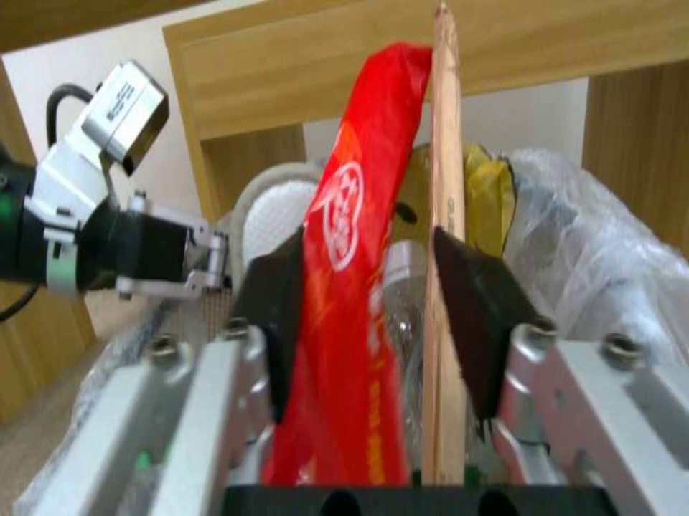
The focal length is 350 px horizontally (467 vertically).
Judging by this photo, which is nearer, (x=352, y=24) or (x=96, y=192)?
(x=96, y=192)

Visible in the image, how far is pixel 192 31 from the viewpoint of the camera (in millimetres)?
342

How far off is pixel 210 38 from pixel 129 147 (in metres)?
0.203

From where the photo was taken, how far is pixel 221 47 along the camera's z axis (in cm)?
34.1

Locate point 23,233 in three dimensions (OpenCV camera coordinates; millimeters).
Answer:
(-146, -8, 156)

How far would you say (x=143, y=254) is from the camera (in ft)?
0.565

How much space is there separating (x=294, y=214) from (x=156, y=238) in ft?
0.234

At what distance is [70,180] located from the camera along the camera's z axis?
0.163m

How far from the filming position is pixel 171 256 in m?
0.186

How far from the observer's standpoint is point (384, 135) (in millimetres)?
135

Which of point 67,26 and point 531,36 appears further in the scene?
point 67,26

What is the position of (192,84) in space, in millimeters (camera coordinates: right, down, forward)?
(-158, -132, 355)

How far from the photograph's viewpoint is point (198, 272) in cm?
19.4

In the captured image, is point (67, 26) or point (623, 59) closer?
point (623, 59)

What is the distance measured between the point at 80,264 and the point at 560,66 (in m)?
0.369

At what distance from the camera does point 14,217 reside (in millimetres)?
156

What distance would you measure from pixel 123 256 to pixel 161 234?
0.019 metres

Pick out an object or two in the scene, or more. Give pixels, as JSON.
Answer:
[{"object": "wooden stick", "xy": [444, 178]}, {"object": "long red wrapper", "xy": [352, 288]}]
